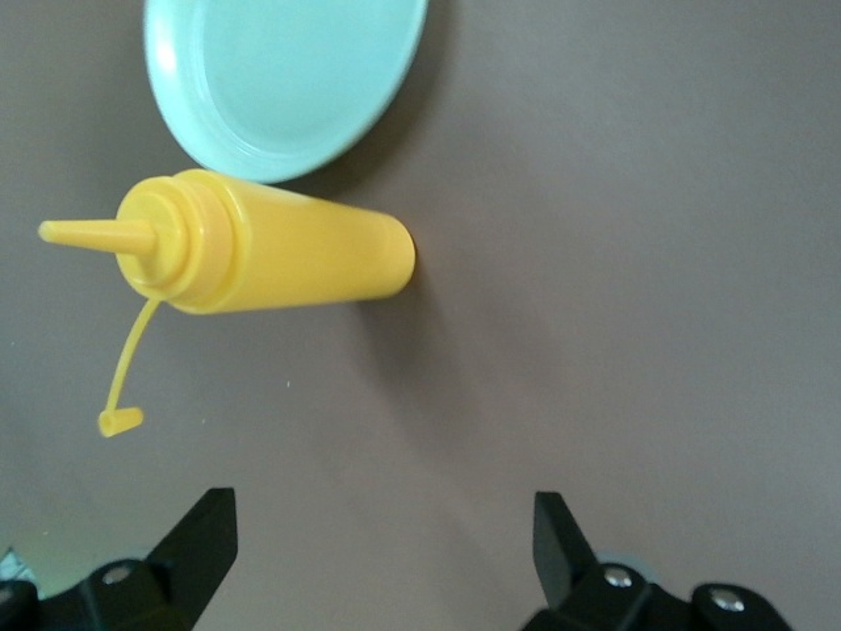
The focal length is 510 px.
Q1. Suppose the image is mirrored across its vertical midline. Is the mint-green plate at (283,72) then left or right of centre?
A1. right

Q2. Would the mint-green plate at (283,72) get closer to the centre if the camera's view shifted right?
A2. no

